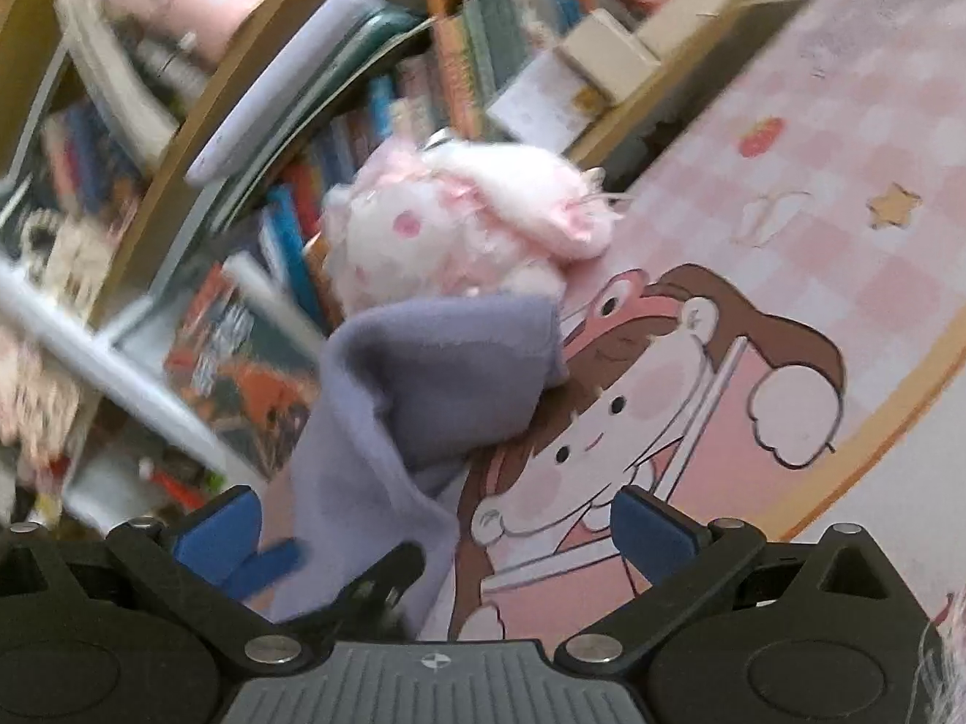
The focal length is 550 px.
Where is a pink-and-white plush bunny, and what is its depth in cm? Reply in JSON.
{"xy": [456, 217], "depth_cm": 35.4}
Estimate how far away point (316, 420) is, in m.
0.333
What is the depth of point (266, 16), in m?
0.367
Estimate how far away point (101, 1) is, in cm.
34.7
